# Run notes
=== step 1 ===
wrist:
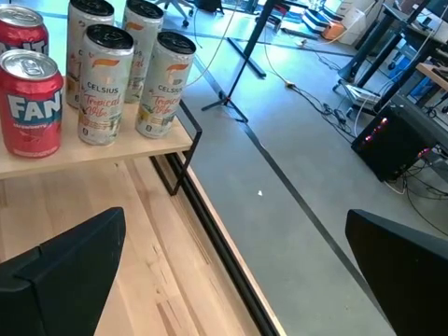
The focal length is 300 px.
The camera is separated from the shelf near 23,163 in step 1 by 36.7 cm.
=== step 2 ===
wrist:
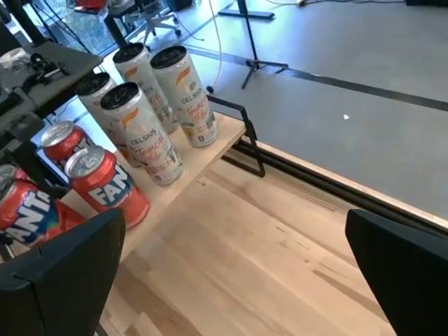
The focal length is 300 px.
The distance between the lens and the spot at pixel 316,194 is 55.9 cm.
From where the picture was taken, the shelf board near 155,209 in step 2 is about 44.7 cm away.
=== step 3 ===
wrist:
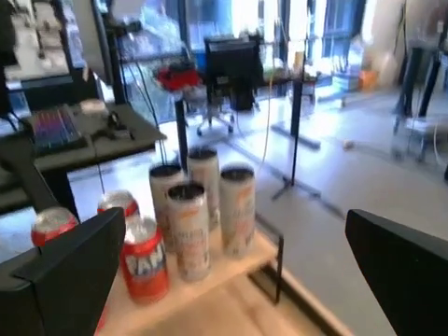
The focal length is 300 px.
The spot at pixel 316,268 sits 181.6 cm from the camera.
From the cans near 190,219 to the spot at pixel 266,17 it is 432.2 cm.
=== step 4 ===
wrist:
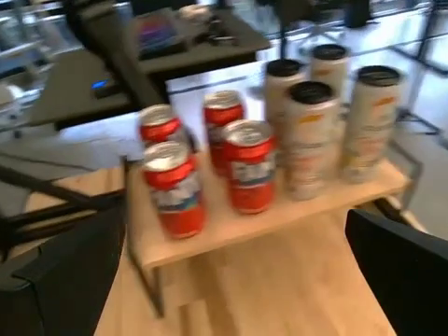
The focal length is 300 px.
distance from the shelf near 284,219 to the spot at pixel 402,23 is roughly 420.7 cm
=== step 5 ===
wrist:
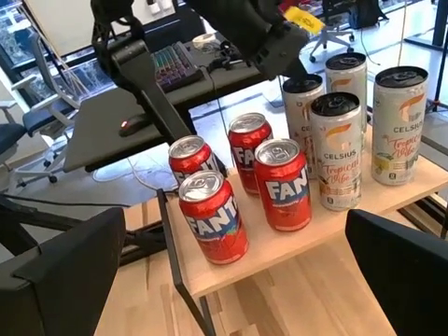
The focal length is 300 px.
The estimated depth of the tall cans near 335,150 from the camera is 36.2 cm.
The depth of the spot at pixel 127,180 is 245.3 cm.
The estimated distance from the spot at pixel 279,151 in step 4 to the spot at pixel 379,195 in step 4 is 15.4 cm.
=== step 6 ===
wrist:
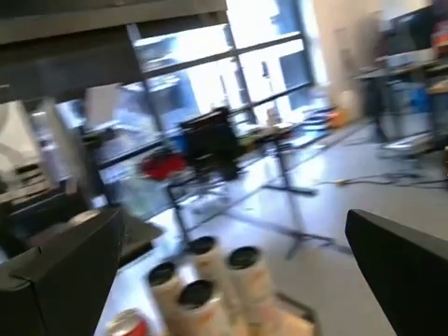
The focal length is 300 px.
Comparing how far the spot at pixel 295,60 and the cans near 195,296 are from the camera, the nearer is the cans near 195,296.
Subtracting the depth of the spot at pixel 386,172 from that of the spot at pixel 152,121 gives 62.0 cm.
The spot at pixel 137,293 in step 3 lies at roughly 43.1 cm from the camera.
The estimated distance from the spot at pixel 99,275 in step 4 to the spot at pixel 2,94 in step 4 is 366.6 cm.
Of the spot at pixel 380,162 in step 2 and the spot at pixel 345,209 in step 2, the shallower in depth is the spot at pixel 345,209 in step 2.
